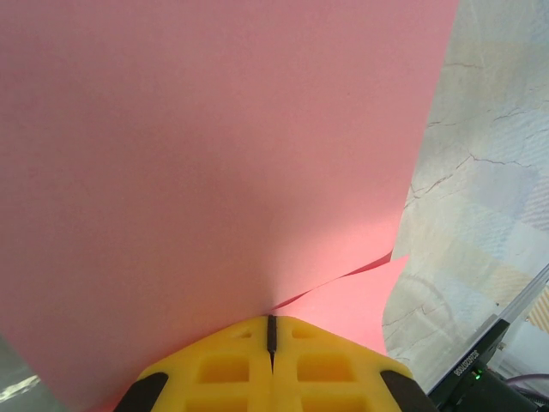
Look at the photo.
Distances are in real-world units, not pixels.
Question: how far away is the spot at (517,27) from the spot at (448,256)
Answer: The distance is about 10.3 centimetres.

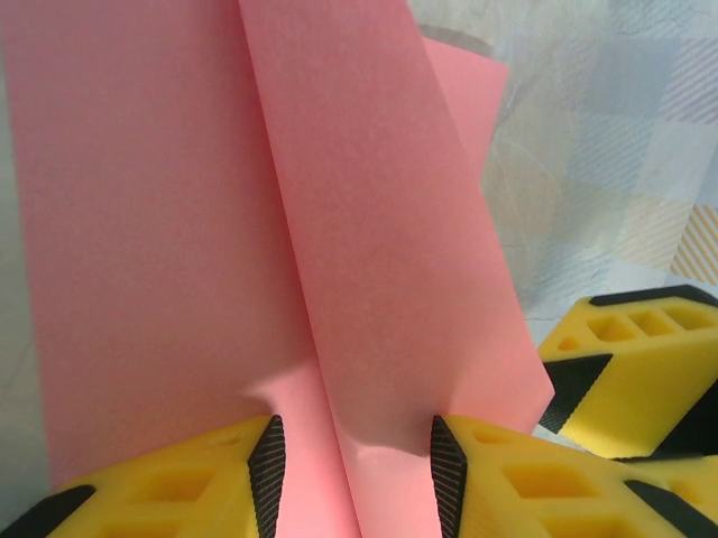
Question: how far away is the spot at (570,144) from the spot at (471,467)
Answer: The distance is about 13.5 centimetres.

